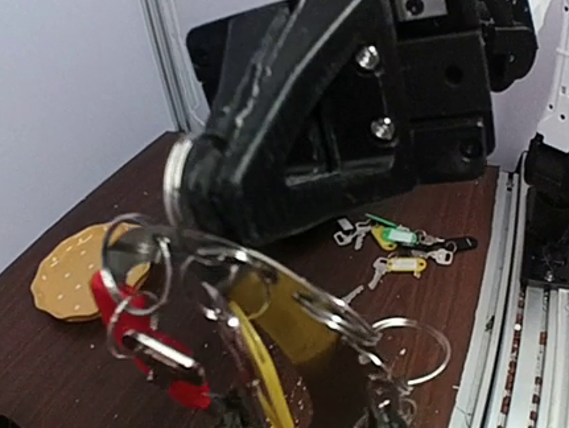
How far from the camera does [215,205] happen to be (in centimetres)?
7.8

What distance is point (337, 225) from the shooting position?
614mm

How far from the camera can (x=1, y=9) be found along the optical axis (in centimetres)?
56.5

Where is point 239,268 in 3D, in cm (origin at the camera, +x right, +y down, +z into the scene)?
(-0.8, 1.0, 7.9)

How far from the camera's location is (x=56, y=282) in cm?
58.9

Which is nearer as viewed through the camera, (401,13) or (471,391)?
(401,13)

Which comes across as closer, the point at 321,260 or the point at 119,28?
the point at 321,260

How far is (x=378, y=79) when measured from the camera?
0.374 feet

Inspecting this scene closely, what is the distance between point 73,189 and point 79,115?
0.138 m

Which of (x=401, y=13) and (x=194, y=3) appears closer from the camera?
(x=401, y=13)

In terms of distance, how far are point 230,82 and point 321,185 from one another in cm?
3.2

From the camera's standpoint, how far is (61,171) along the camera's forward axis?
2.430 ft

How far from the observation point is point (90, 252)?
0.633m

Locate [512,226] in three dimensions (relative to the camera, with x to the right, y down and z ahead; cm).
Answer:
(31.1, 1.9, 55.2)

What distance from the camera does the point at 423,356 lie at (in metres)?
0.426

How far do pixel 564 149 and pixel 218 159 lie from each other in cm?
45.8

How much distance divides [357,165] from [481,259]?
457mm
